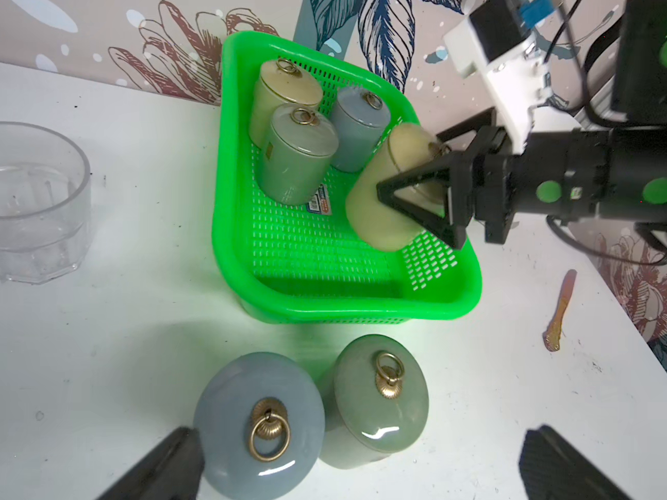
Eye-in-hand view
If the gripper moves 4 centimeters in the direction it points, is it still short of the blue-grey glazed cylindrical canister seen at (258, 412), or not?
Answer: Yes.
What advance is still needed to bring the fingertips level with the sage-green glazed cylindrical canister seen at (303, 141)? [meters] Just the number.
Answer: 0.316
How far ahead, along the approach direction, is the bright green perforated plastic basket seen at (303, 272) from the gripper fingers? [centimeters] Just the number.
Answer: 26.9
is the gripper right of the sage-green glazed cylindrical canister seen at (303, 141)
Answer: Yes.
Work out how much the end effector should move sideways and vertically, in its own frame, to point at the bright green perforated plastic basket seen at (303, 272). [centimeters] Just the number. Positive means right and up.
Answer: -6.7, -11.4
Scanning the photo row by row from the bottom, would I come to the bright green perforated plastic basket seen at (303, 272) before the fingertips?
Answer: No.
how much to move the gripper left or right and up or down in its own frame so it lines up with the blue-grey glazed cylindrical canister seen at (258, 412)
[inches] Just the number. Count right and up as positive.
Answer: -2.4, -3.4
